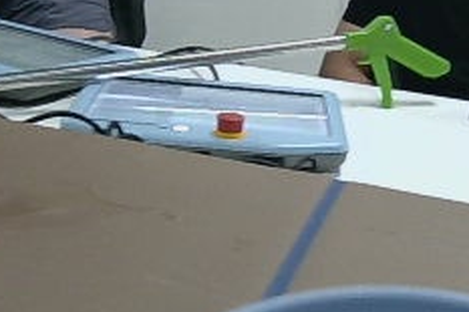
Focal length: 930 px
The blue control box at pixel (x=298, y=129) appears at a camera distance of 39.6 inches.
